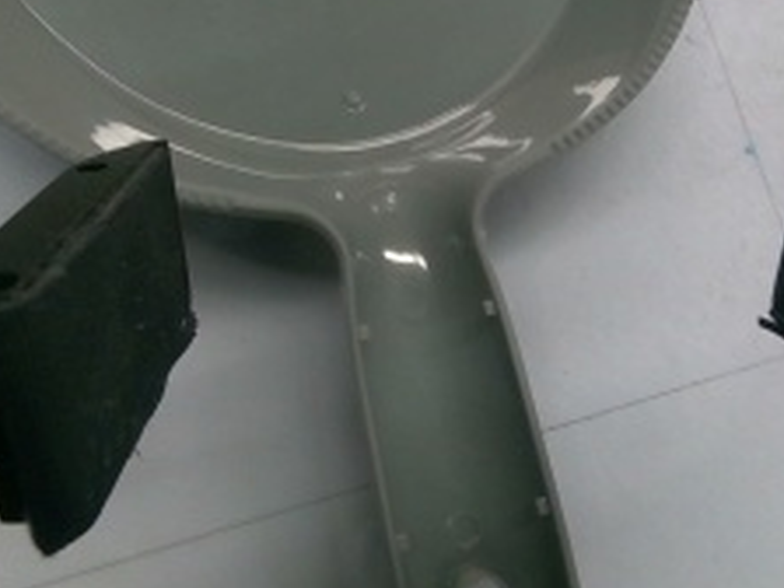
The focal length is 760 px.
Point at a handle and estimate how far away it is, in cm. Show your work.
Location: (449, 425)
Opposite edges: (372, 450), (530, 420)
Size in pixels = sqrt((530 - 372)^2 + (450 - 420)^2) = 161 px
Physical size ≈ 2.7 cm
Distance from the camera = focal length * physical size / size in pixels = 760 * 2.7 / 161 = 12.7 cm
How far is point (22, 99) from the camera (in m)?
0.156
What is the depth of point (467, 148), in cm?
17.0
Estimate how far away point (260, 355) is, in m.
0.154
